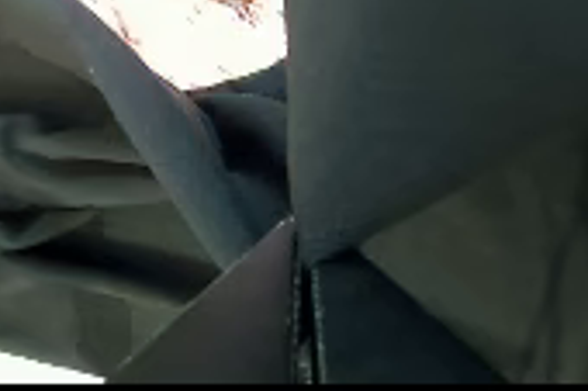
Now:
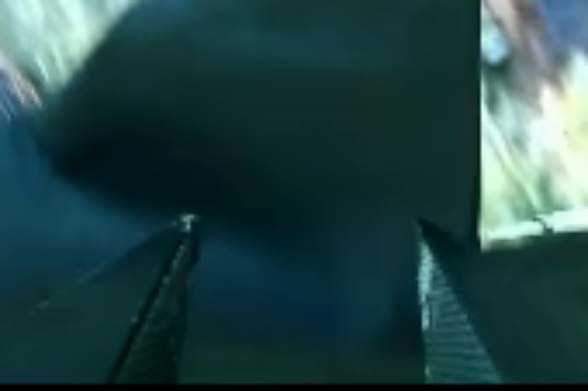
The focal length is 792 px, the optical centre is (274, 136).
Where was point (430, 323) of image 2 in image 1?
on the gripper
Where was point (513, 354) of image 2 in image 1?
on the gripper
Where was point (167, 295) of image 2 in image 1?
on the gripper
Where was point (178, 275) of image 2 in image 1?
on the gripper
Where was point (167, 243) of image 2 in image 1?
on the gripper
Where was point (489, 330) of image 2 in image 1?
on the gripper
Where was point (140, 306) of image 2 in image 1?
on the gripper
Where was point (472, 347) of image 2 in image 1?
on the gripper
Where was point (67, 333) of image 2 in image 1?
on the gripper
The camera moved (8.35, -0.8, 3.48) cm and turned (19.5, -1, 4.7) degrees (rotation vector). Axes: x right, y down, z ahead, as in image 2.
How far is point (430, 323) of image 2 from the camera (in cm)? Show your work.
Same point in image 1: it moves with the camera, so can't triangulate
Estimated depth ≈ 15.3 cm
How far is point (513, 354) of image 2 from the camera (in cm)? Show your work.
Same point in image 1: it moves with the camera, so can't triangulate
Estimated depth ≈ 10.9 cm
